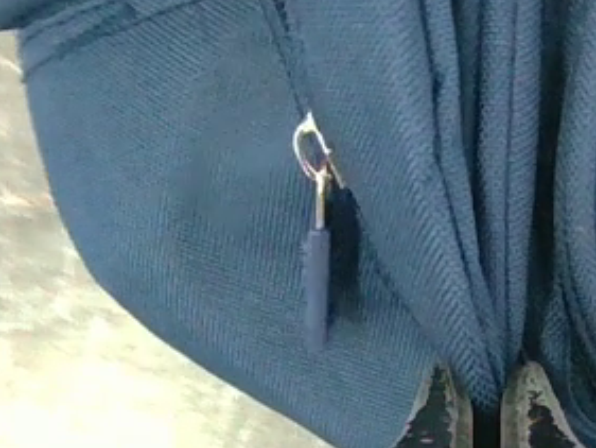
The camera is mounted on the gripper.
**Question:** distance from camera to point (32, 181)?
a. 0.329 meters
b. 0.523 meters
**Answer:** a.

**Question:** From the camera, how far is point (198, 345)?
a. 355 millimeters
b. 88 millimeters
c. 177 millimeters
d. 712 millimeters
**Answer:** c.

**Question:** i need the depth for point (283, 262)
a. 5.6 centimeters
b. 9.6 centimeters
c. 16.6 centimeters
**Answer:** c.

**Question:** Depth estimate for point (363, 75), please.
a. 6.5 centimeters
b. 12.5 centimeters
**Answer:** b.

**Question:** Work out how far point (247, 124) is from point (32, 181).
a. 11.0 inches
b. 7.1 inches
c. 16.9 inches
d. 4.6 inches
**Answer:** b.

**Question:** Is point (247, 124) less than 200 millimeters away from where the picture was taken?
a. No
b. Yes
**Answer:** b.

